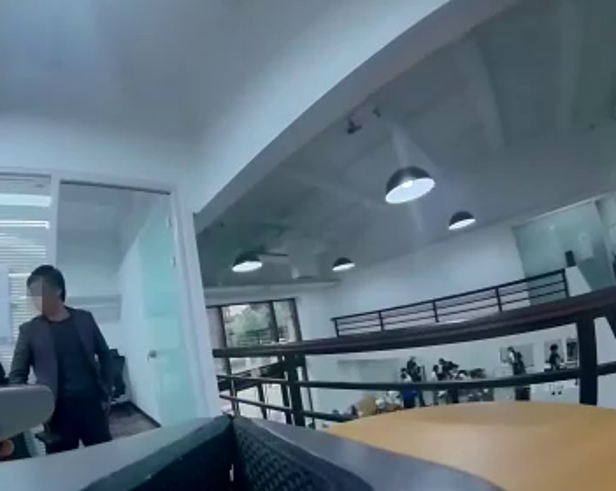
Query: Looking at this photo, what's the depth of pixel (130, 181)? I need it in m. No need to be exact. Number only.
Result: 1.7
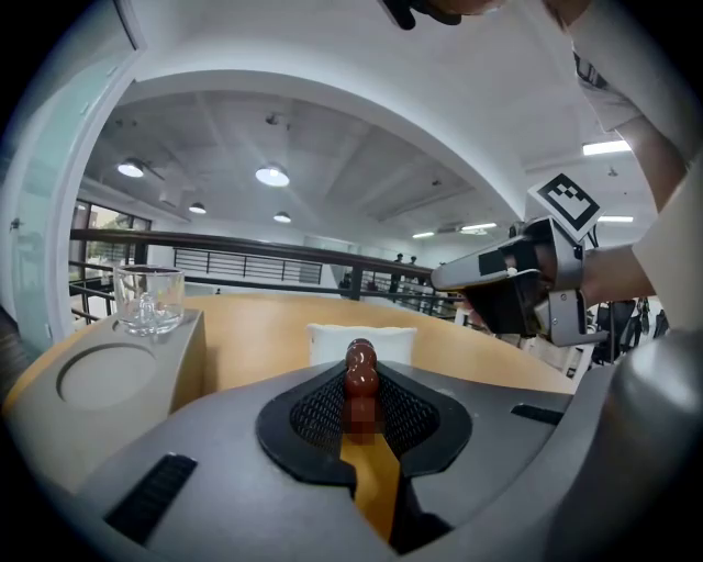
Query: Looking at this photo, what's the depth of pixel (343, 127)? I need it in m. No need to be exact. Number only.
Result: 2.3
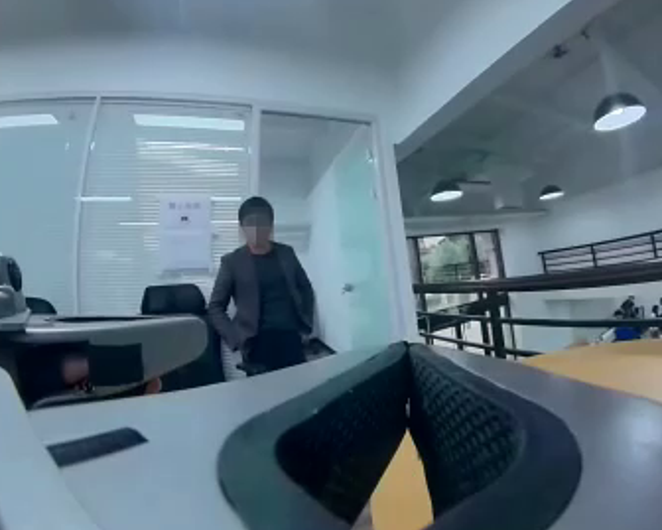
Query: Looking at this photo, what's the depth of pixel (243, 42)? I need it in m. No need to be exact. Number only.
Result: 1.9
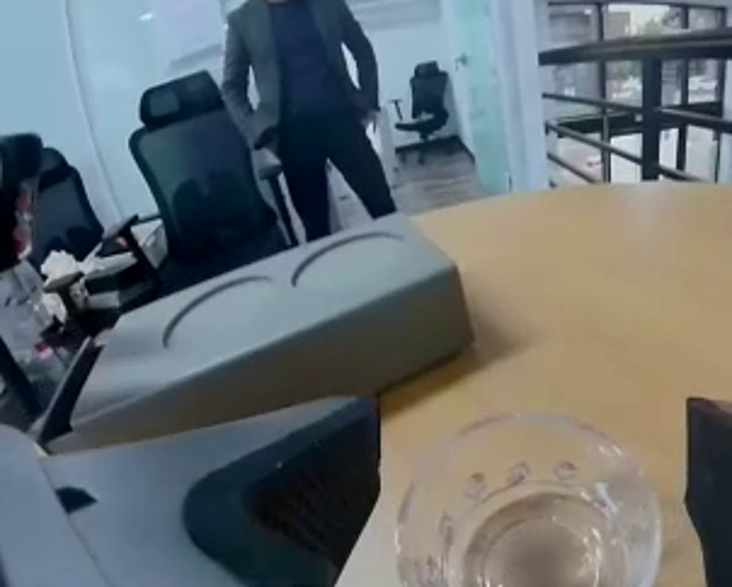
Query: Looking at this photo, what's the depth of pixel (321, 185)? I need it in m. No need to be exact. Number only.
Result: 1.5
